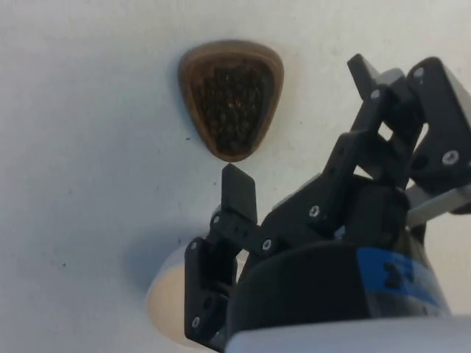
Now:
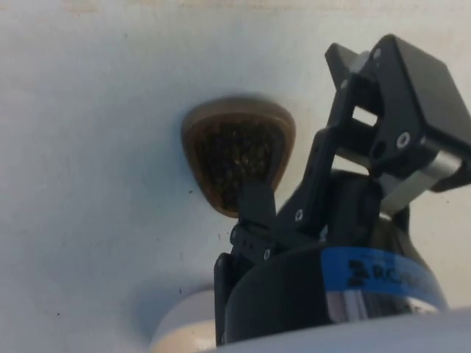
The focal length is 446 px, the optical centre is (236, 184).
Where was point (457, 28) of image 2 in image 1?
out of view
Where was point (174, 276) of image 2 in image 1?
[172, 225]
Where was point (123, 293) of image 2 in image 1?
[124, 242]
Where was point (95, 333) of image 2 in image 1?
[98, 284]
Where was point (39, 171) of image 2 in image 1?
[46, 117]
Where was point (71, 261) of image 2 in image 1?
[76, 209]
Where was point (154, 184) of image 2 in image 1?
[154, 131]
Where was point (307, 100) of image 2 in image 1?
[295, 46]
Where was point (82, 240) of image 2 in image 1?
[86, 188]
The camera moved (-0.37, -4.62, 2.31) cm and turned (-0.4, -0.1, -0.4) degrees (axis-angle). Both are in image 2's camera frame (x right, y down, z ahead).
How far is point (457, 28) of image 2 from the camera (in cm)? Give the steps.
Same point in image 1: out of view, so can't triangulate
Depth ~ 28.2 cm
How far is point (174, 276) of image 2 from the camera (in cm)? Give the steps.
Same point in image 1: (172, 225)
Lens distortion: small
Without the rotation = (172, 225) rotated by (0.4, 0.1, 0.4) degrees = (173, 221)
Shift in y = 221 - 276 = -55 px
Pixels from centre = 221 - 184 = 37 px
Depth = (focal length * move down - pixels from centre * move ahead) / shift = (446 * (-4.62) - 37 * 2.31) / (-55) = (-2060.52 - 85.47) / (-55) = -2145.99 / (-55) = 39.0 cm
